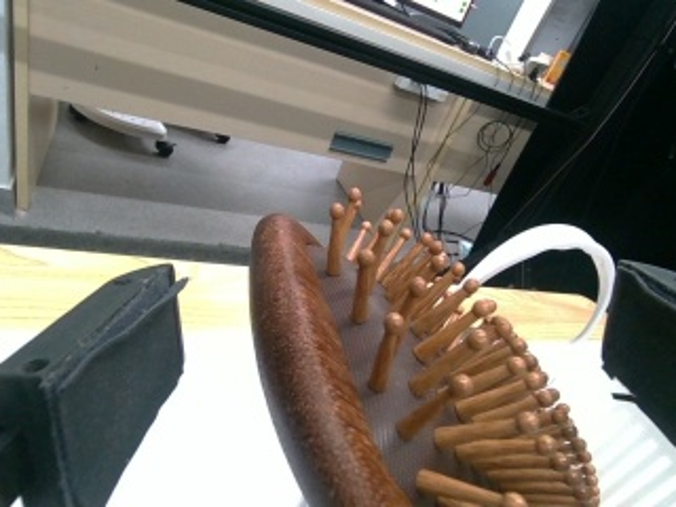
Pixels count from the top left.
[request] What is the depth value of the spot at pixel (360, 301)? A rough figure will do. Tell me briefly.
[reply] The camera is 3 inches from the spot at pixel (360, 301).
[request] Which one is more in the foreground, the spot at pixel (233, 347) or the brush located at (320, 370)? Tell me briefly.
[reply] Should be the brush located at (320, 370).
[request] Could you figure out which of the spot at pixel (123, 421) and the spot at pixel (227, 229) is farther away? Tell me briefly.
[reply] The spot at pixel (227, 229), by depth.
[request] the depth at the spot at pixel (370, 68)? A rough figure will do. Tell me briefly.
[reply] Estimated at 50 inches.
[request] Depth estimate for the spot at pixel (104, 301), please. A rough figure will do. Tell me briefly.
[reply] About 3 inches.
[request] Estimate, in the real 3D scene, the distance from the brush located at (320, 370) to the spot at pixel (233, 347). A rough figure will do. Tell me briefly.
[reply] I get 9 inches.
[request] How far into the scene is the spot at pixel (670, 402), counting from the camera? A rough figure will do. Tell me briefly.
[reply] That's 3 inches.
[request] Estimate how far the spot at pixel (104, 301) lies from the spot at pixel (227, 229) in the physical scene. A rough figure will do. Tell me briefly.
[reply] Looks like 58 inches.
